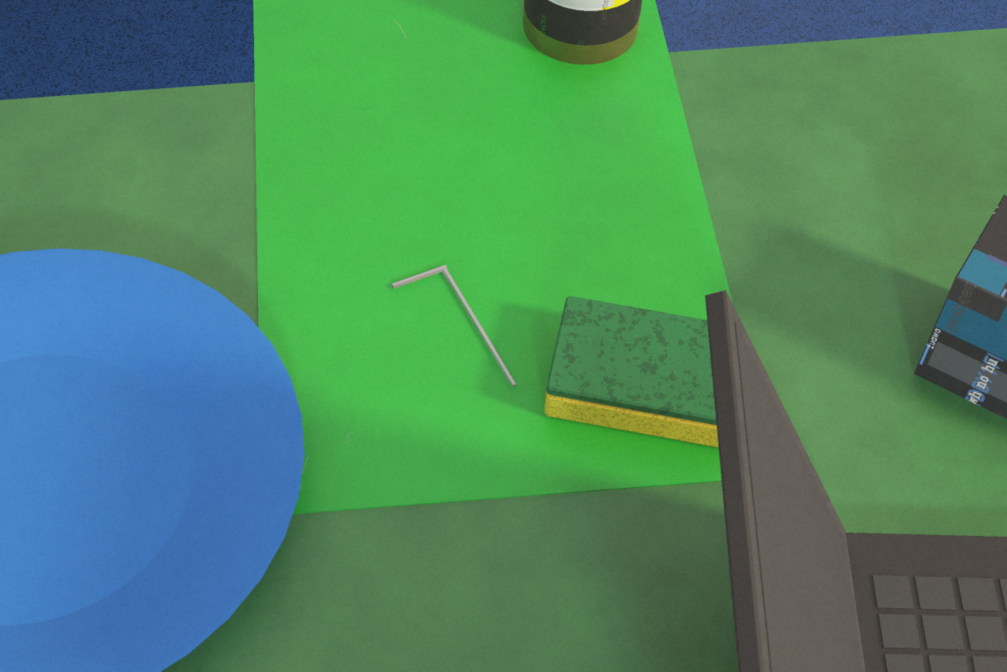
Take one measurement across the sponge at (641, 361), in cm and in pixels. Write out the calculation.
Real span ≈ 6.2 cm
Opposite edges: (629, 431), (651, 310)
Span in the image = √((651 - 629)² + (431 - 310)²) = 123 px
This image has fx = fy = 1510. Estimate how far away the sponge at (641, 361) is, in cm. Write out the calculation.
Distance from the camera = focal length × real span / span in the image = 1510 × 6.2 / 123 = 76.1 cm
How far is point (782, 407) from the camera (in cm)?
60.8
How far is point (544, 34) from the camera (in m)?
0.880
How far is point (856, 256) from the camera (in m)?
0.806
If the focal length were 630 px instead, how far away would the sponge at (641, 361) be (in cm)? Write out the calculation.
Distance from the camera = focal length × real span / span in the image = 630 × 6.2 / 123 = 31.8 cm
